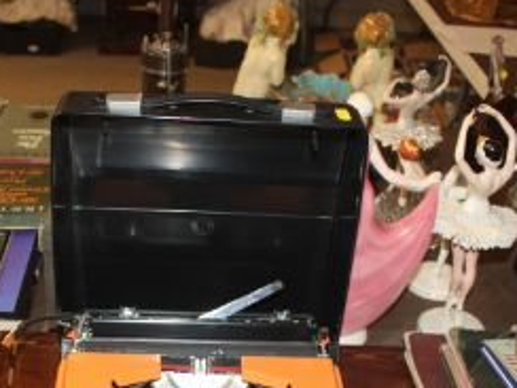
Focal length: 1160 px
- Distance of the black typewriter case lid from the lens?
- 1.23 meters
- Distance of the orange portable typewriter from the lens?
- 1.17 meters
- Distance of the white ballerina figurine near (475, 208) from the lens?
- 1.33 meters
- Distance of pixel (509, 261) from the lens?
- 1.55 meters
